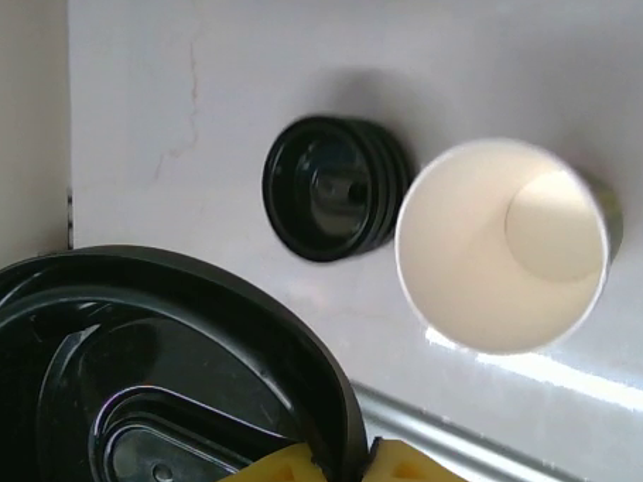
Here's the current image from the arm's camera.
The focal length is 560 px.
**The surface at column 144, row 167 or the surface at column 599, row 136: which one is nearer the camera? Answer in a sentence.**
The surface at column 599, row 136 is in front.

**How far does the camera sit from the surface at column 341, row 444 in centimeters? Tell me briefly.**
Somewhere near 8.1 cm.

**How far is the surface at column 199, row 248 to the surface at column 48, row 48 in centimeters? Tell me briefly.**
Looks like 33.5 cm.

